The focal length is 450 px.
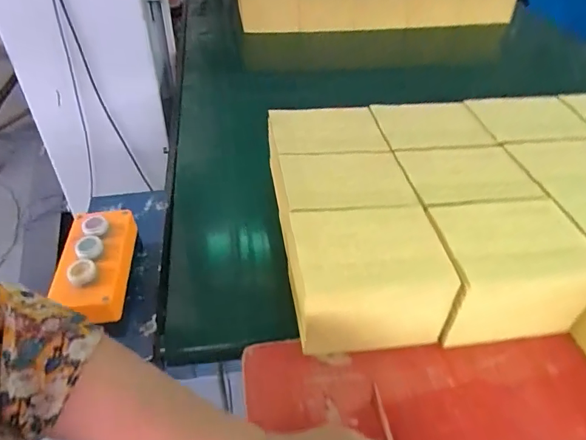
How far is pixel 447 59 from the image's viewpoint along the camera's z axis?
5.041 feet

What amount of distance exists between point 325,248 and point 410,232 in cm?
10.2

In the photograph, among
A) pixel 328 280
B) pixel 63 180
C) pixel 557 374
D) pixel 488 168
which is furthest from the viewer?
pixel 63 180

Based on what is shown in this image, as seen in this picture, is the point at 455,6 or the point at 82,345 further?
the point at 455,6

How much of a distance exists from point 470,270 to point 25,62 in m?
0.924

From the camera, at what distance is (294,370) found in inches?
19.87

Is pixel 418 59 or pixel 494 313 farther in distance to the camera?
pixel 418 59

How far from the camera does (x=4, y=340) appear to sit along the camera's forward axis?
11.34 inches

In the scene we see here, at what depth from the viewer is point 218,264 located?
105.3cm

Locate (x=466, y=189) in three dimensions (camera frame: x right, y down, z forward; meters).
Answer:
(0.217, -0.038, 0.569)

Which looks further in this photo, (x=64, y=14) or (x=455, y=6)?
(x=455, y=6)

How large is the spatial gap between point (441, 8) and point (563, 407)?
1.265m

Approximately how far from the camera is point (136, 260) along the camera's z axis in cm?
58.1

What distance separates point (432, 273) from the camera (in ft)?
1.561

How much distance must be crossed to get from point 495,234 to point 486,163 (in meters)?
0.138

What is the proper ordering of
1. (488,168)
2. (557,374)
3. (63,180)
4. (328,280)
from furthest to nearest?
(63,180), (488,168), (557,374), (328,280)

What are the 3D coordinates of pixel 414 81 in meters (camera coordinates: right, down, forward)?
(0.439, -0.504, 1.641)

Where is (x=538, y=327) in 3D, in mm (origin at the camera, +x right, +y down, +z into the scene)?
(287, 127, 537)

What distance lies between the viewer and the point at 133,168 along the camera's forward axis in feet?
3.564

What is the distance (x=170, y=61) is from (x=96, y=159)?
0.311 meters

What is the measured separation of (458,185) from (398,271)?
0.168m

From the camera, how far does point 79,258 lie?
18.93 inches

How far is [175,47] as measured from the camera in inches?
43.03
